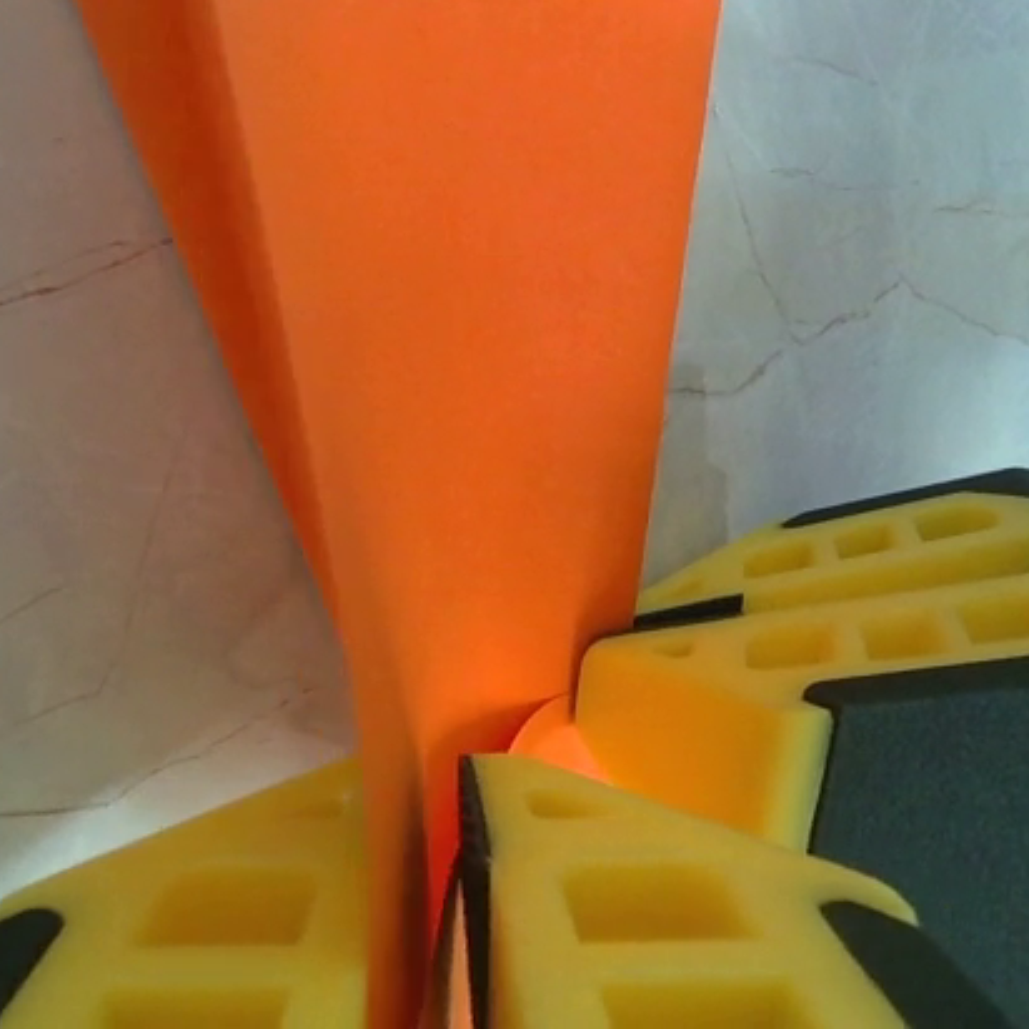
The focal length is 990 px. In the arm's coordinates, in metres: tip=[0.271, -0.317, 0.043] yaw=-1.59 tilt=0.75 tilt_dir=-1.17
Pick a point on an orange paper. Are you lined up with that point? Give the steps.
Orange paper: pixel (406, 53)
Going straight down, the gripper lands at: (297, 715)
Offset right in the image ≈ 0.014 m
Offset up in the image ≈ 0.071 m
Image right, in the arm's axes = (cos(yaw), sin(yaw)) = (cos(-1.59), sin(-1.59)) = (-0.019, -1.000)
Image up, in the arm's axes = (-sin(yaw), cos(yaw)) = (1.000, -0.019)
Move = offset right × image right + offset up × image up = 0.014 × (-0.019, -1.000) + 0.071 × (1.000, -0.019) = (0.071, -0.015) m
Target = tip + move = (0.271, -0.317) + (0.071, -0.015) = (0.342, -0.332) m
Distance to move = √(0.071² + (-0.015)²) = 0.073 m
Lined up (within 0.02 m)? 0.073 ≥ 0.02, so no
